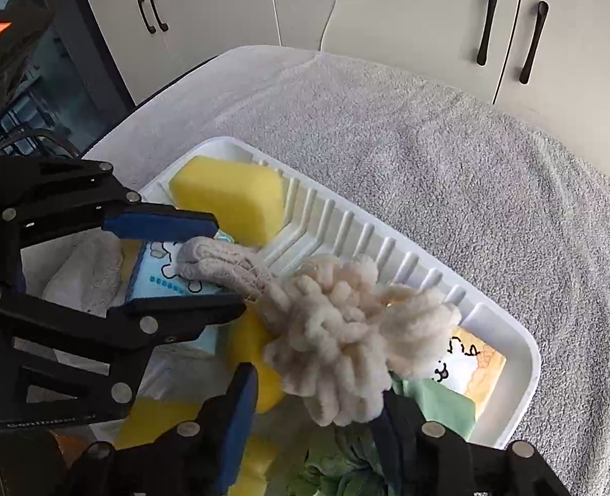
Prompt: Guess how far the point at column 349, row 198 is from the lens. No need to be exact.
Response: 9 inches

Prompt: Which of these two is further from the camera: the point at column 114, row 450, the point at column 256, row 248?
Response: The point at column 256, row 248

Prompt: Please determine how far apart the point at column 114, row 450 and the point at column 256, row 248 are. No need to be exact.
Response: 6 inches

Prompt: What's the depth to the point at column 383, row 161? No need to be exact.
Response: 9 inches

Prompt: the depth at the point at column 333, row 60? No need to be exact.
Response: 14 inches

